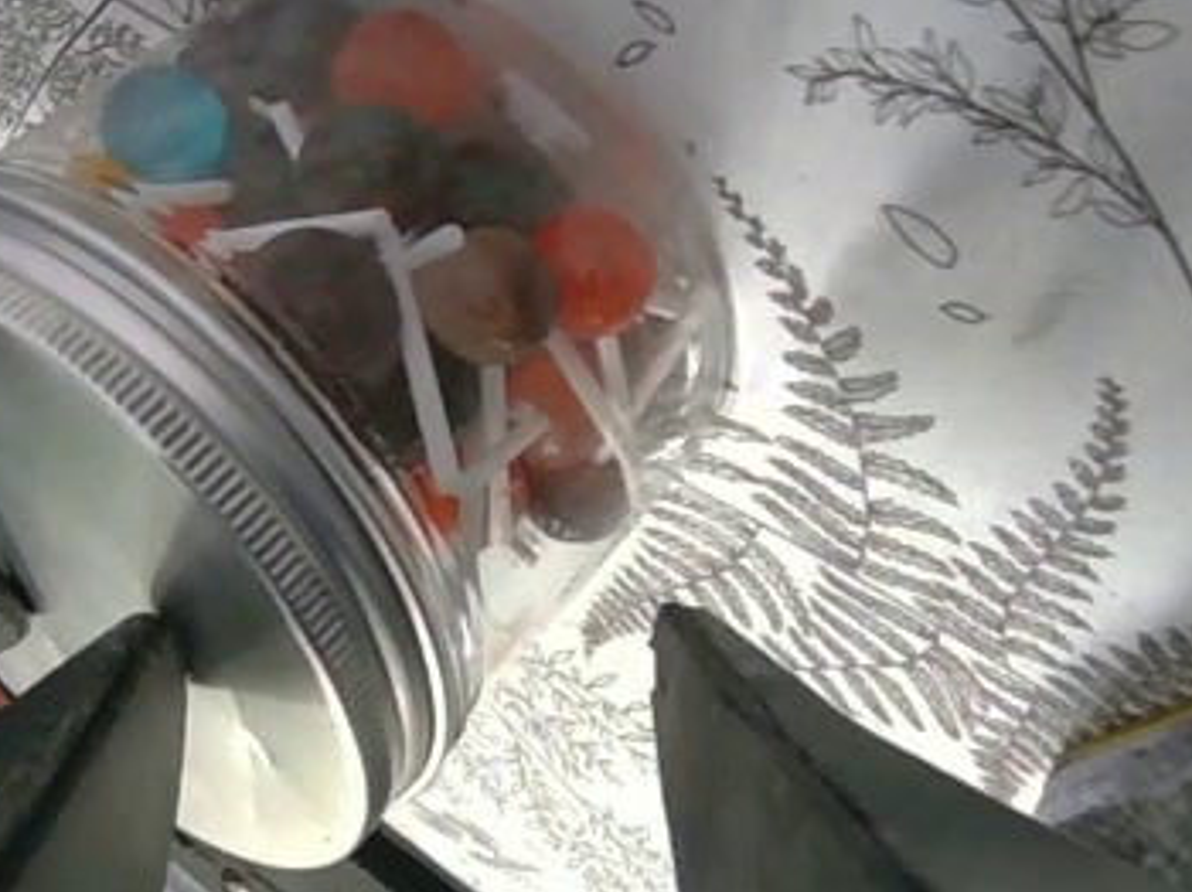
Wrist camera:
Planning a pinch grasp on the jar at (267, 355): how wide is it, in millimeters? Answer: 74 millimeters
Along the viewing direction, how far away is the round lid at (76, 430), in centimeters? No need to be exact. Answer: 13 centimeters
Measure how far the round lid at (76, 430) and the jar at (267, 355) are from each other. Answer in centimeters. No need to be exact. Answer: 2 centimeters
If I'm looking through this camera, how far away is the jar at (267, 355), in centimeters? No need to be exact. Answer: 13 centimeters
